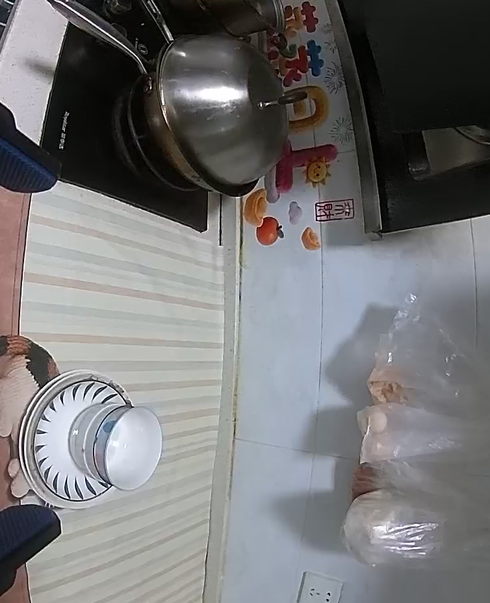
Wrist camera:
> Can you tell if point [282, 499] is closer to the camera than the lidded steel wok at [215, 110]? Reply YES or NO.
NO
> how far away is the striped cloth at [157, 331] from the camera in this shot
26.2 inches
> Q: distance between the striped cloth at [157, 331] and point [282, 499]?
16.1 inches
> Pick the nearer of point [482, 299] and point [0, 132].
point [0, 132]
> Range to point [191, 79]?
19.3 inches
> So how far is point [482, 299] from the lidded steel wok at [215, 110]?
19.4 inches
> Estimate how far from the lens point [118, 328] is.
23.3 inches
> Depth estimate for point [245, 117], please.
20.5 inches
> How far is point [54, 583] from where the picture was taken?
17.3 inches
